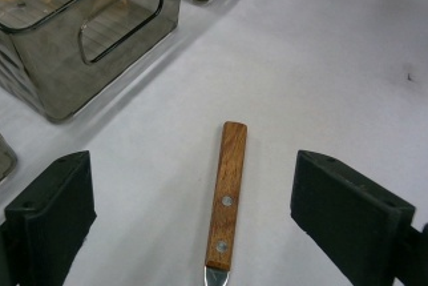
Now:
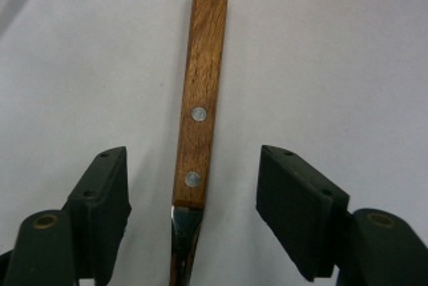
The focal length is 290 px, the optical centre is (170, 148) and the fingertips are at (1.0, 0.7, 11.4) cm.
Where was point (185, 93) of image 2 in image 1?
[217, 186]
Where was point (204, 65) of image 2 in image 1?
[230, 169]
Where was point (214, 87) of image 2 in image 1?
[238, 183]
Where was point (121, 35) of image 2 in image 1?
[173, 144]
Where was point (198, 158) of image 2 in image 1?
[225, 232]
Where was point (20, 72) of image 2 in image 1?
[102, 161]
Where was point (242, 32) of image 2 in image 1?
[257, 150]
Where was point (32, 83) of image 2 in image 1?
[109, 169]
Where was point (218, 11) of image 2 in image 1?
[241, 135]
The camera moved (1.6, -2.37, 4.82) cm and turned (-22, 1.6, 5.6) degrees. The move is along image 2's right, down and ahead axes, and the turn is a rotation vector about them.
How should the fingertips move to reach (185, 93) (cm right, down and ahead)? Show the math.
In image 1: (217, 186)
Lens distortion: small
Without the rotation = (217, 186) rotated by (22, -1.6, -5.6) degrees = (208, 68)
Shift in y = 68 − 93 = -25 px
Pixels from centre = 68 − 148 = -80 px
Depth = (focal length × move down − pixels from centre × move ahead) ÷ shift = (290 × (-2.37) − (-80) × 4.82) ÷ (-25) = (-687.3 − (-385.6)) ÷ (-25) = -301.7 ÷ (-25) = 12.1 cm
Right of the camera = (x − centre x) × depth ÷ focal length = (185 − 170) × 12.1 ÷ 290 = 0.6 cm
Down from the camera = (y − centre y) × depth ÷ focal length = (93 − 148) × 12.1 ÷ 290 = -2.3 cm
Offset = (right, down, depth) − fingertips = (0.6, -2.3, 12.1) − (1.0, 0.7, 11.4) = (-0.4, -3.0, 0.7) cm
Between the fingers? no
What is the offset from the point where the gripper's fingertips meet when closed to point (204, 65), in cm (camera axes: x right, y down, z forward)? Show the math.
In image 1: (230, 169)
Lens distortion: small
Without the rotation = (230, 169) rotated by (22, -1.6, -5.6) degrees = (221, 49)
Shift in x = 221 − 204 = 17 px
Pixels from centre = 221 − 170 = 51 px
Depth = (focal length × move right − pixels from centre × move ahead) ÷ shift = (290 × 1.6 − 51 × 4.82) ÷ 17 = (464 − 245.82) ÷ 17 = 218.18 ÷ 17 = 12.8 cm
Right of the camera = (x − centre x) × depth ÷ focal length = (204 − 170) × 12.8 ÷ 290 = 1.5 cm
Down from the camera = (y − centre y) × depth ÷ focal length = (65 − 148) × 12.8 ÷ 290 = -3.7 cm
Offset = (right, down, depth) − fingertips = (1.5, -3.7, 12.8) − (1.0, 0.7, 11.4) = (0.5, -4.4, 1.4) cm
Between the fingers? no
